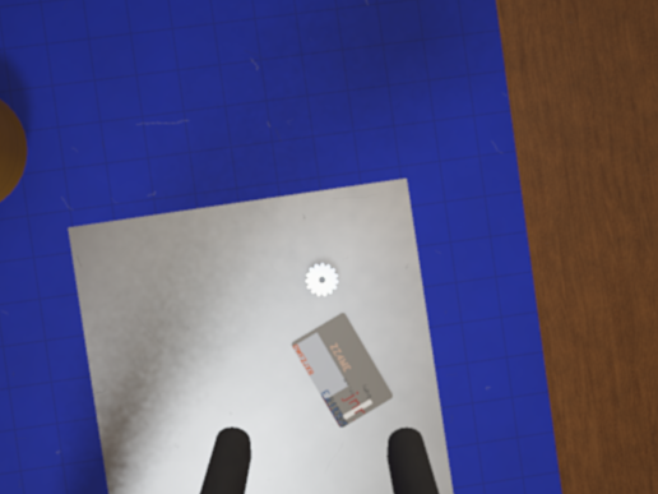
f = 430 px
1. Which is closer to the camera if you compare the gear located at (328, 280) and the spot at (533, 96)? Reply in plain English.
The gear located at (328, 280), by the look of it.
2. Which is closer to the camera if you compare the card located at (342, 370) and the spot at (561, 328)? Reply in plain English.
The card located at (342, 370), by the look of it.
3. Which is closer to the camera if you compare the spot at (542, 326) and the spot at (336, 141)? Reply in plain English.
The spot at (336, 141), by the look of it.
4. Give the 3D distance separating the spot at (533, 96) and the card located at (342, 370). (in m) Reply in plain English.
That's roughly 1.249 meters.
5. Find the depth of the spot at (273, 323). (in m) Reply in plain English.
Approximately 0.369 meters.
